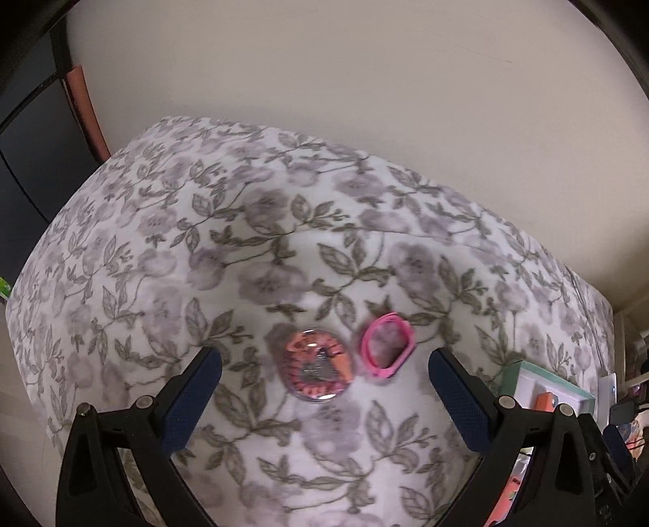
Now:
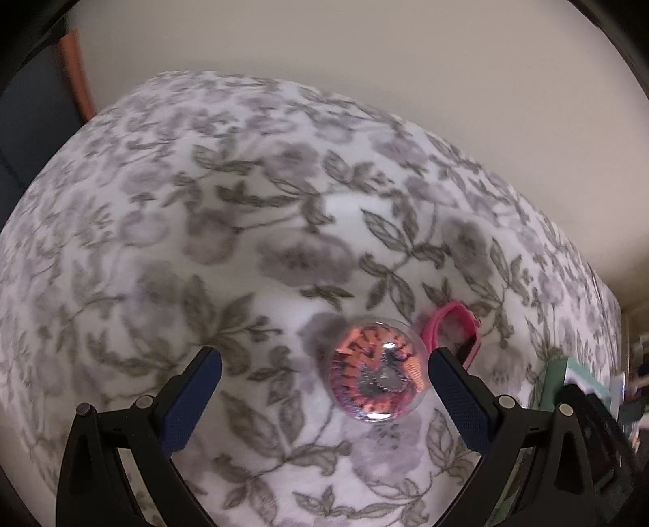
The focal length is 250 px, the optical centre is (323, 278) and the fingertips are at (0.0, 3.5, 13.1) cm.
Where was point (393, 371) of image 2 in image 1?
[326, 365]
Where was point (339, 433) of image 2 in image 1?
[292, 413]
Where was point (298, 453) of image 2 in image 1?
[262, 426]
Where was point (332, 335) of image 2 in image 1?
[286, 339]
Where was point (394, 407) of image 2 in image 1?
[327, 392]
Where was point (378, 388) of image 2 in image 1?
[315, 377]
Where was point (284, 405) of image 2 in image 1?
[252, 389]
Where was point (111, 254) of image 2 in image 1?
[133, 282]
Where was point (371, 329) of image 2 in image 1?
[311, 334]
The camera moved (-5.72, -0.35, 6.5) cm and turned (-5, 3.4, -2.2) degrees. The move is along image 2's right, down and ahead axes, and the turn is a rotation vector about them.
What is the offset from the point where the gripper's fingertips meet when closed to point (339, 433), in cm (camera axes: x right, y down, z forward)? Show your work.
In image 1: (292, 413)
Lens distortion: too large to triangulate
Estimated depth ≈ 15.0 cm
Right of the camera ≈ 1.1 cm
Down from the camera ≈ 10.8 cm
Offset = (right, down, depth) − fingertips = (1.1, 10.8, 15.0) − (0.0, 3.5, 13.1) = (1.1, 7.3, 1.9) cm
Between the fingers? no
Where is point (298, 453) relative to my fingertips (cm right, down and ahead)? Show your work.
In image 1: (262, 426)
Lens distortion: too large to triangulate
Estimated depth ≈ 14.1 cm
Right of the camera ≈ -1.7 cm
Down from the camera ≈ 12.1 cm
Offset = (right, down, depth) − fingertips = (-1.7, 12.1, 14.1) − (0.0, 3.5, 13.1) = (-1.7, 8.6, 1.0) cm
Between the fingers? no
